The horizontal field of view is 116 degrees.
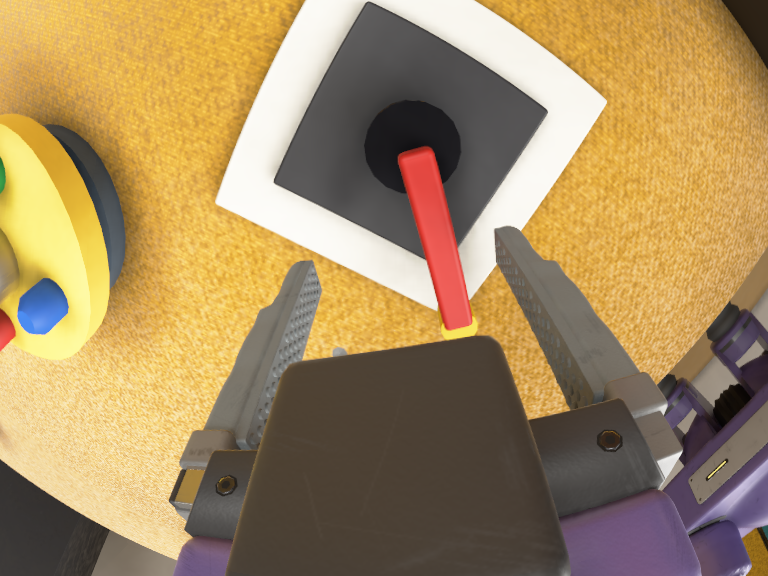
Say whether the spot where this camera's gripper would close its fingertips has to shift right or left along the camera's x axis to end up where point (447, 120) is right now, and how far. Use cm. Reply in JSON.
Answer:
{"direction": "right", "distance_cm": 1.9}

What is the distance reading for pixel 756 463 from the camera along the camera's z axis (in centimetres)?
29.5

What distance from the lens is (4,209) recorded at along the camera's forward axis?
141 millimetres

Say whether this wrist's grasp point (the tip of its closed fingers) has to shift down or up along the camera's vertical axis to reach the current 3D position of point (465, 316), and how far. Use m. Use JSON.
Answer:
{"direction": "down", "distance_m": 0.027}

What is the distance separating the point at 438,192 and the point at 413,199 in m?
0.01

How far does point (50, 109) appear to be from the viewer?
6.86 inches

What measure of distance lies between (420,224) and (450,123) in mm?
48

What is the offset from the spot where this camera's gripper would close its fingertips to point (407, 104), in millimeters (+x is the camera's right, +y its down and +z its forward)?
(1, -67, -16)

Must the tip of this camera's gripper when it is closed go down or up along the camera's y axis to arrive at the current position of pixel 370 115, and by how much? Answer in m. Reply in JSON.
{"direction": "up", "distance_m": 0.074}

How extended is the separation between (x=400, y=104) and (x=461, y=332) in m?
0.12

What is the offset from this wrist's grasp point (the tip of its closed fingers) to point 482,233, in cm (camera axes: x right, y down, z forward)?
(4.8, -1.9, 4.8)

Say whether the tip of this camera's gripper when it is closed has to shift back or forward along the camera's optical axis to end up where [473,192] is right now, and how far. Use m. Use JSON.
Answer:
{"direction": "forward", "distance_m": 0.029}

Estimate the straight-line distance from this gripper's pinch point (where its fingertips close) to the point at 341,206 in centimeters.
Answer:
5.7

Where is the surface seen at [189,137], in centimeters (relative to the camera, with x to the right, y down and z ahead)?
(-11.6, -9.0, 19.4)

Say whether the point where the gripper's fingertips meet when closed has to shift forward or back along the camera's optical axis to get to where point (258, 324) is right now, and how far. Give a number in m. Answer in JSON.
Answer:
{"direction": "back", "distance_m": 0.041}

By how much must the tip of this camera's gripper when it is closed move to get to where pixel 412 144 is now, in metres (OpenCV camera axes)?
(0.003, -0.052, -0.007)

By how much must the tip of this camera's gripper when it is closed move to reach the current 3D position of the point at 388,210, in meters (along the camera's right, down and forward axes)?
(-0.007, -0.029, 0.035)

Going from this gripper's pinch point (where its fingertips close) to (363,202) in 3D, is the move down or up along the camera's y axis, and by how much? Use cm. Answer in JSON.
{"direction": "up", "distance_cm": 3.3}

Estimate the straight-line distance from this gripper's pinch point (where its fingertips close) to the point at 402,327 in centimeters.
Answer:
10.0

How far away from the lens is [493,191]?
19.6 centimetres
